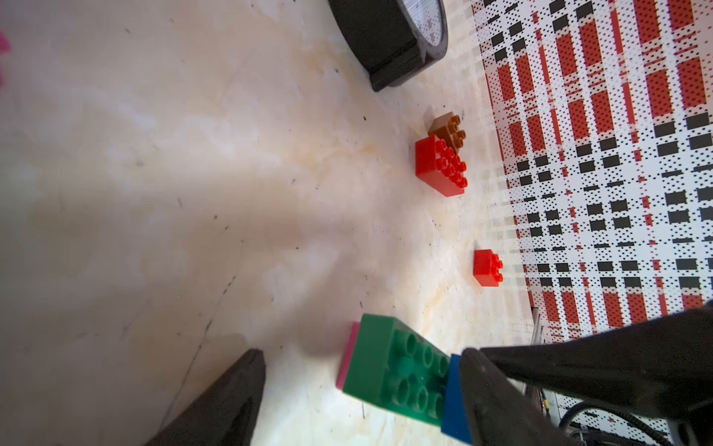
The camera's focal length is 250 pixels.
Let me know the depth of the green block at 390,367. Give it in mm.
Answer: 101 millimetres
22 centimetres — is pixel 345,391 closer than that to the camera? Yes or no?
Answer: yes
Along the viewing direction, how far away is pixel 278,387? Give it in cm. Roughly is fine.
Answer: 10 centimetres
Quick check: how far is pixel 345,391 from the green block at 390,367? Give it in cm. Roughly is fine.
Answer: 2 centimetres
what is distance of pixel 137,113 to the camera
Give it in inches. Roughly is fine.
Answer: 3 inches
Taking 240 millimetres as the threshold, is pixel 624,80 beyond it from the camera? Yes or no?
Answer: yes
